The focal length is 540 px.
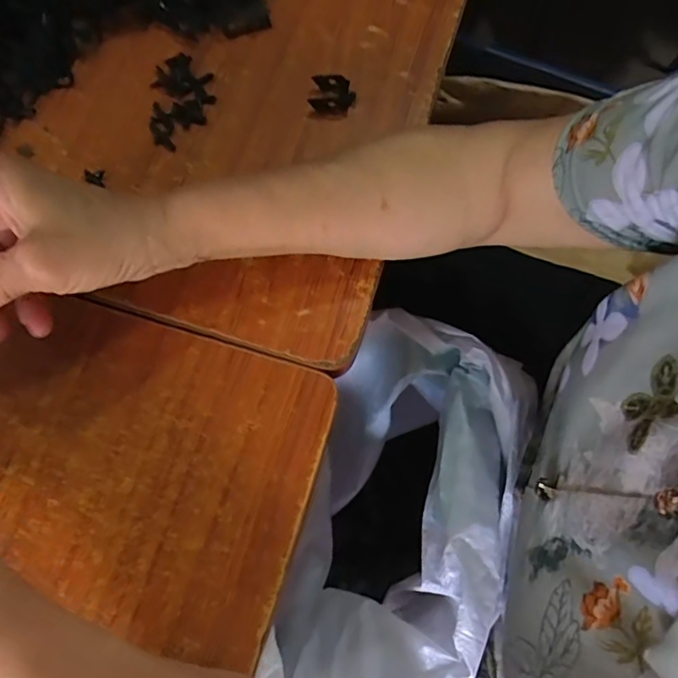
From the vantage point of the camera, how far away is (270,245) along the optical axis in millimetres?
321

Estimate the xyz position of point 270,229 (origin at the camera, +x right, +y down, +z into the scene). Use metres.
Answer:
(-0.040, -0.063, 0.314)

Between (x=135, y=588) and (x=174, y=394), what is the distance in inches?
4.38

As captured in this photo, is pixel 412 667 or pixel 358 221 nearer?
pixel 358 221

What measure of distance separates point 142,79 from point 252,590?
14.45 inches

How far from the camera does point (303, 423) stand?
0.334m

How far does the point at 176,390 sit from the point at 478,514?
0.229m

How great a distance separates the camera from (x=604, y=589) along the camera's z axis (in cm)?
23.8

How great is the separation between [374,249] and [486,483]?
19.5cm

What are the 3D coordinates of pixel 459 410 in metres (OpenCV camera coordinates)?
(0.092, 0.055, 0.416)

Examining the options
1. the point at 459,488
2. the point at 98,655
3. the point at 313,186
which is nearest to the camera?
the point at 98,655

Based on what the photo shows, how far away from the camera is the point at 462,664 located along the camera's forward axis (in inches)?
14.62

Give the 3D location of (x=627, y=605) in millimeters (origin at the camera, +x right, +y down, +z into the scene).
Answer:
(119, 110, 224)

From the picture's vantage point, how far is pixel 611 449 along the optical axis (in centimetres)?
25.9

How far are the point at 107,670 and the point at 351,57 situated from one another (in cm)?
42.1

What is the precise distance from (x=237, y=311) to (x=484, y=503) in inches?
8.88

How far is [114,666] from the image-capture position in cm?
24.4

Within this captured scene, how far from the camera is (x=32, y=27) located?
15.74 inches

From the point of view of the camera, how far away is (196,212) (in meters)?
0.293

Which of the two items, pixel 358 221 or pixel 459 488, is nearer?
pixel 358 221

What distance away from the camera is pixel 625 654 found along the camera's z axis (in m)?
0.209

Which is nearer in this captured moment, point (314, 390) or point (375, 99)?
point (314, 390)

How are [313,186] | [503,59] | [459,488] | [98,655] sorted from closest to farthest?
[98,655] → [313,186] → [459,488] → [503,59]
